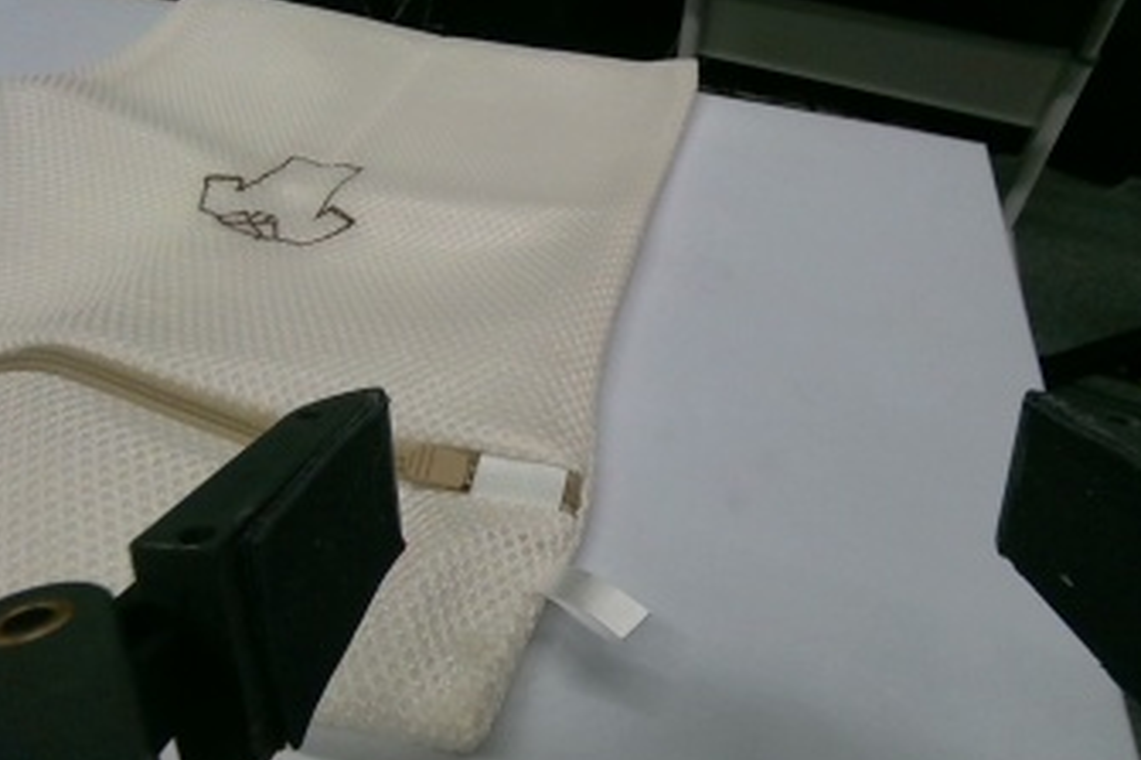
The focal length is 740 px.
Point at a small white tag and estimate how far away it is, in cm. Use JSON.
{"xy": [601, 604], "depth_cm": 18.7}
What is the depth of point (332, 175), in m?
0.31
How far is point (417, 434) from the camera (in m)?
0.22
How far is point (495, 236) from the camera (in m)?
0.29
